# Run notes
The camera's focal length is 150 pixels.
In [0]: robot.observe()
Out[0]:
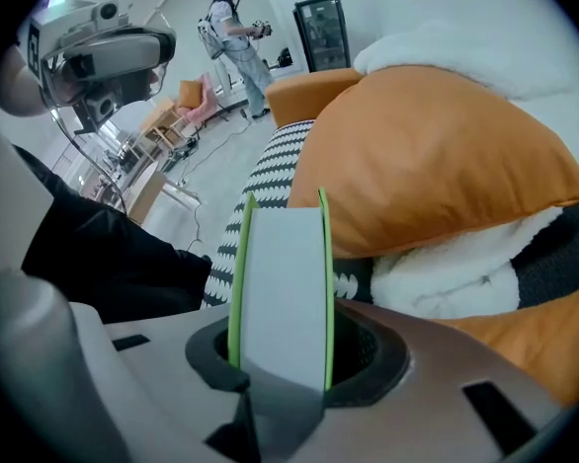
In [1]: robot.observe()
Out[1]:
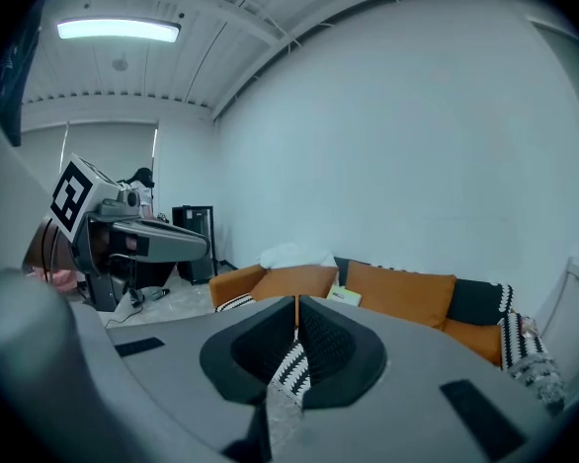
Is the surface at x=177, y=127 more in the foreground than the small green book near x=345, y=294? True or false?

false

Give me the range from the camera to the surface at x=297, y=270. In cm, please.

approximately 91.7 cm

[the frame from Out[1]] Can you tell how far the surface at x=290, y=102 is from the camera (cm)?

approximately 108.7 cm

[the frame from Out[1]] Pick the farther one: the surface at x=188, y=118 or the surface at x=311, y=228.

the surface at x=188, y=118

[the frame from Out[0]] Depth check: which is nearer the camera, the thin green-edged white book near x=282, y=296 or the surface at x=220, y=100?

the thin green-edged white book near x=282, y=296

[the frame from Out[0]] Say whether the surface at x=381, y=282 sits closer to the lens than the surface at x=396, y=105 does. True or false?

false

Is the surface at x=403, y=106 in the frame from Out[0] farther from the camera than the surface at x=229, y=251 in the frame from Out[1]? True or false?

false

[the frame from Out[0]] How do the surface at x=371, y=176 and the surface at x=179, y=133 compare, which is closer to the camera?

the surface at x=371, y=176

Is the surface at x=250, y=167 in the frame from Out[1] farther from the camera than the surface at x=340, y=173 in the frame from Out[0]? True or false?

true

